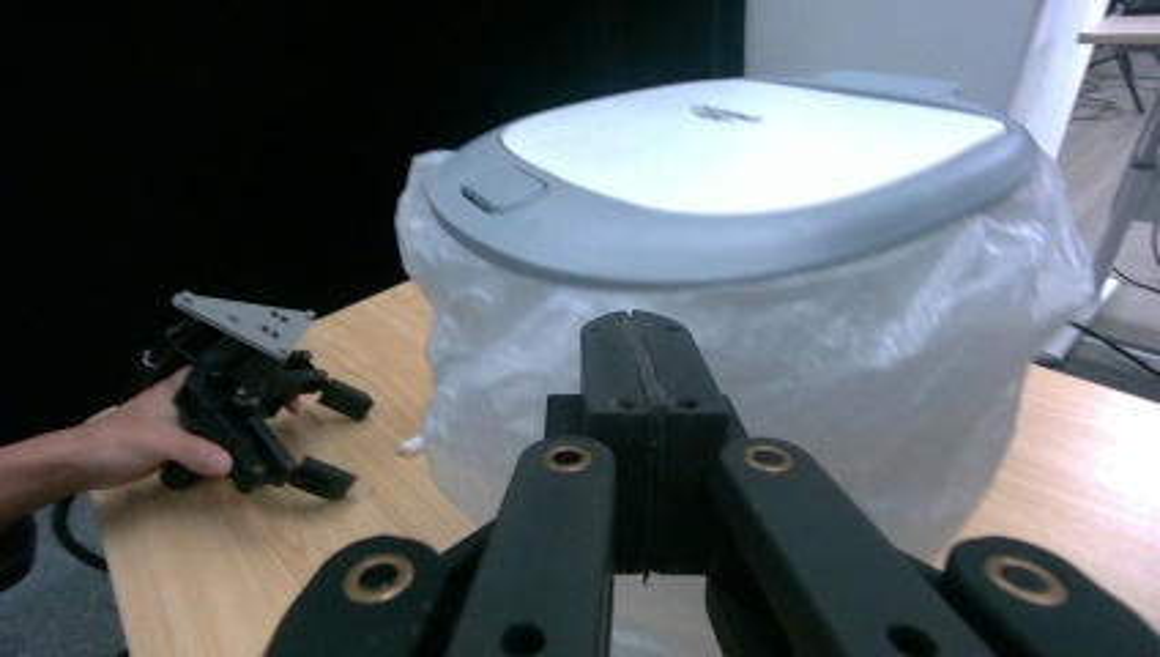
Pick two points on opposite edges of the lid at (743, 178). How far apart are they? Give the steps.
Actual size ≈ 19.7 cm
Edges: (435, 209), (1034, 149)
Size in pixels = √((1034 − 435)² + (209 − 149)²) = 602 px
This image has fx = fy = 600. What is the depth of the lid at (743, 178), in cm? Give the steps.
Depth = focal length × actual size ÷ size in pixels = 600 × 19.7 ÷ 602 = 19.6 cm
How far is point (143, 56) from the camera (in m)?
0.87
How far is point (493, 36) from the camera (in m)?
1.25
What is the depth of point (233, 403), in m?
0.40
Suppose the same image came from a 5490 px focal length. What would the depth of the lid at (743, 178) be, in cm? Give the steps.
Depth = focal length × actual size ÷ size in pixels = 5490 × 19.7 ÷ 602 = 179.7 cm
